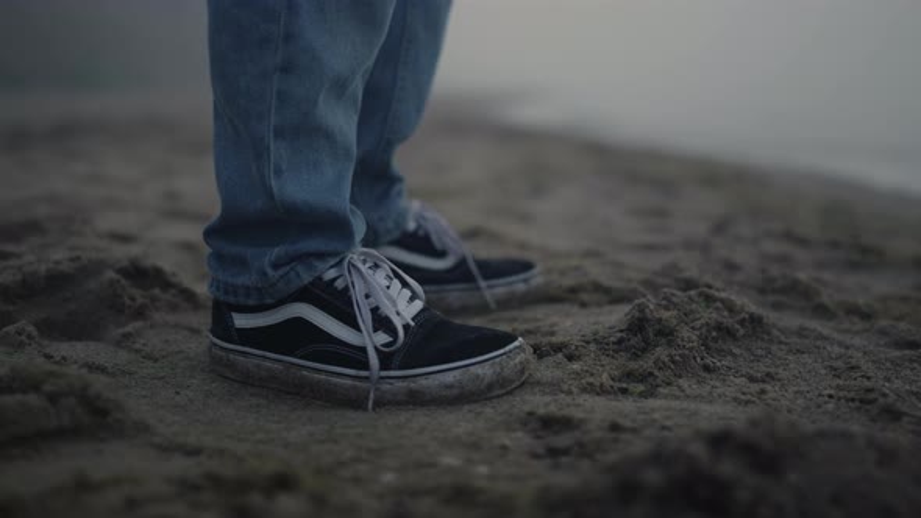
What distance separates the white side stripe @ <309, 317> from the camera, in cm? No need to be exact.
108 cm.
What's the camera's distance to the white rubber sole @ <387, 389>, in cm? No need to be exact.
105 cm.
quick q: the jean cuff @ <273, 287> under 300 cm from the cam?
Yes.
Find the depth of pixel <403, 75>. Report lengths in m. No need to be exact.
1.22 m.
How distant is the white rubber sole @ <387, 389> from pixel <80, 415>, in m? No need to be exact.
0.26 m.
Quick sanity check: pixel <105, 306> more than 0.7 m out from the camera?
Yes.
